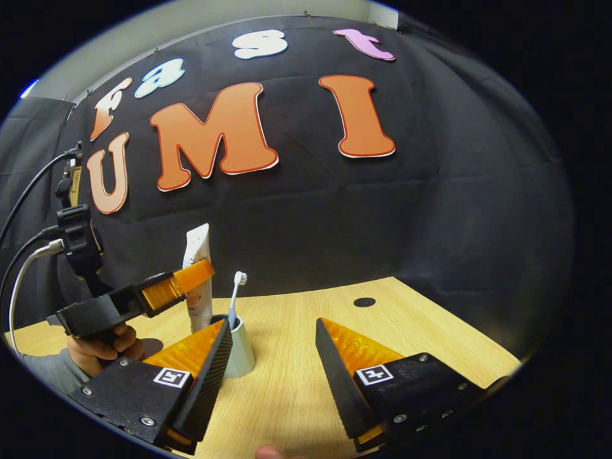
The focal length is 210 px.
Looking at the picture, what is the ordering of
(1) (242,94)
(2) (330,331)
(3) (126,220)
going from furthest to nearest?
(3) (126,220), (1) (242,94), (2) (330,331)

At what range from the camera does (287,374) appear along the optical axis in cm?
22.6

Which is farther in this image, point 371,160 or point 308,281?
point 308,281

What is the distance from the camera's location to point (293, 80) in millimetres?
411

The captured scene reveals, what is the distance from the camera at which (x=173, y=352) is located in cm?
7.5

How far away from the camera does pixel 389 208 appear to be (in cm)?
51.3

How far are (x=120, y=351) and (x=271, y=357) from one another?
0.24 m

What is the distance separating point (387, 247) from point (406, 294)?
162mm

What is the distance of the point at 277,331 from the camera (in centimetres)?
36.7

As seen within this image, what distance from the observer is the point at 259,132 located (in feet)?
1.47

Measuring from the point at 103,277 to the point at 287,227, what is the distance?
89.1 cm

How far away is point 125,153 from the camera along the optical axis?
0.43 metres

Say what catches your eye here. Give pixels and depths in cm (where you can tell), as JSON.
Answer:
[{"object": "wooden table", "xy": [421, 338], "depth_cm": 25.6}, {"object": "pale cup", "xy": [242, 350], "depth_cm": 22.3}, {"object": "white toothbrush", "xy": [232, 313]}]

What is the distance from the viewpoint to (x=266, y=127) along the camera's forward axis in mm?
446

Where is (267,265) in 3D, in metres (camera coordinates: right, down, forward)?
(-0.105, 0.114, 0.554)

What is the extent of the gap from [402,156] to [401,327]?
0.45m

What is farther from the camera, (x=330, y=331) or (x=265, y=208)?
(x=265, y=208)

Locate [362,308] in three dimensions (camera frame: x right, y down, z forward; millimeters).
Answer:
(135, 198, 423)
